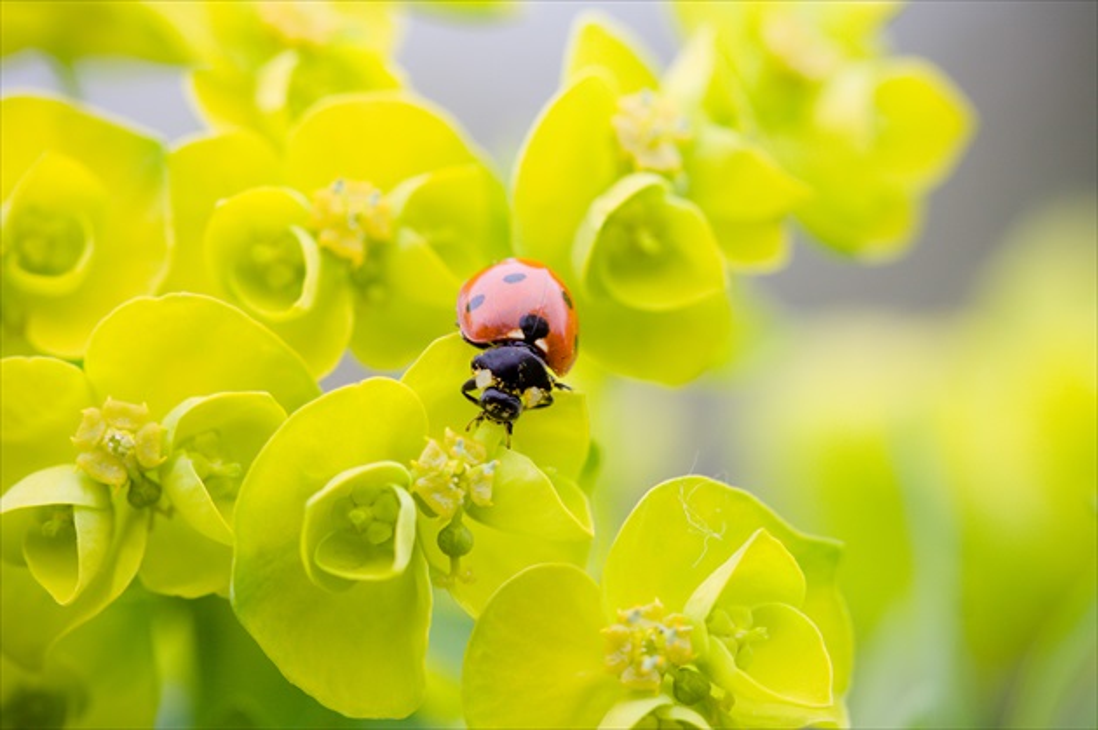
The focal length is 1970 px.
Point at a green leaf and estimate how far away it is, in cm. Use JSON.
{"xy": [277, 584], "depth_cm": 8.1}
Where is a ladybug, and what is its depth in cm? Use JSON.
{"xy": [516, 338], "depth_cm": 8.9}
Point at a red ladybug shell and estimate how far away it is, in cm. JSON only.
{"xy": [515, 302], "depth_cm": 8.8}
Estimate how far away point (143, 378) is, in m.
0.085
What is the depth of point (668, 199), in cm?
9.4
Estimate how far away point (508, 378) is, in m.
0.086
